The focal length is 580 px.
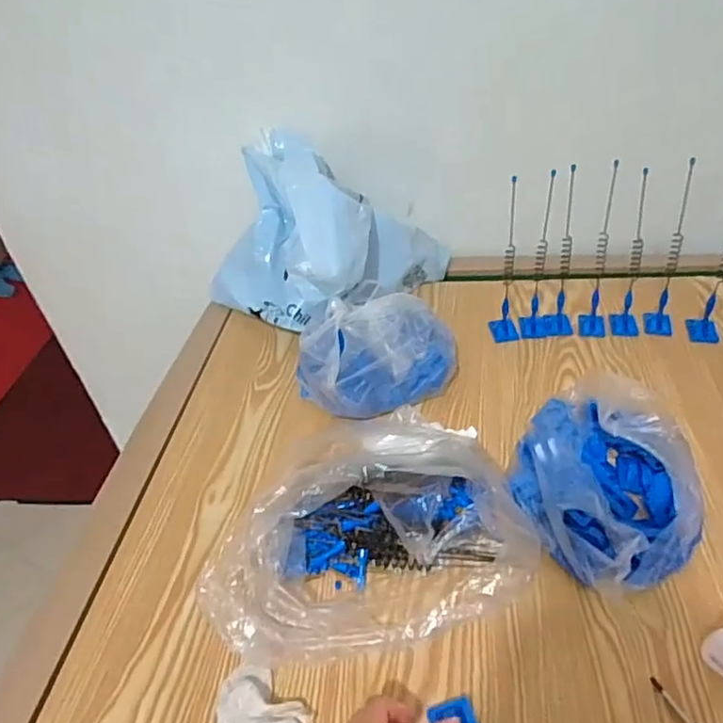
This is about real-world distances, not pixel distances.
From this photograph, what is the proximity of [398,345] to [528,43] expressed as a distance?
98.3 centimetres

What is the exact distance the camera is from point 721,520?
1.844 feet

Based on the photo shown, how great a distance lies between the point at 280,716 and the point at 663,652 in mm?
316

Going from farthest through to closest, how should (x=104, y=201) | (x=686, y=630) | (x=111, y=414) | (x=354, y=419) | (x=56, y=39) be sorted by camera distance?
(x=111, y=414) → (x=104, y=201) → (x=56, y=39) → (x=354, y=419) → (x=686, y=630)

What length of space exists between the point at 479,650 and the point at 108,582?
36.2 cm

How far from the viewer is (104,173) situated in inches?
45.79

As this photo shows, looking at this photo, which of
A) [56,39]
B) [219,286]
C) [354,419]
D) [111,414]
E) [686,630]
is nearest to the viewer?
[686,630]

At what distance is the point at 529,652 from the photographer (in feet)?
1.608

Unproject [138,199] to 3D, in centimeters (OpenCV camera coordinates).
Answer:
(-46.7, -34.1, 121.4)

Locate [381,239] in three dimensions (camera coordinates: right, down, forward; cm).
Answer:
(2.9, -17.5, 82.4)

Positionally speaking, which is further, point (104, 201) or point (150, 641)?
point (104, 201)

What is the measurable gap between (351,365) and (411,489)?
0.209m

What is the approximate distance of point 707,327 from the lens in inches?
29.32

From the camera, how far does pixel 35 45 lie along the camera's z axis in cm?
102.0

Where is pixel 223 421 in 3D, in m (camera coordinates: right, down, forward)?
(-0.173, 0.075, 0.731)

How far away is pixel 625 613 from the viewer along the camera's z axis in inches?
19.83

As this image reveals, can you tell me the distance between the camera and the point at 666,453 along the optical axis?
515 millimetres

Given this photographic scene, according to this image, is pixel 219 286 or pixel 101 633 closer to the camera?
pixel 101 633

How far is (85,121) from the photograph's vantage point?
1.117m

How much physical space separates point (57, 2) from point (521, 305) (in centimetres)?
96.0

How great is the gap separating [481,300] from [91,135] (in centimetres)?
83.2

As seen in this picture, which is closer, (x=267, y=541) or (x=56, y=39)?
(x=267, y=541)

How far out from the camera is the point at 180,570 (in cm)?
58.1
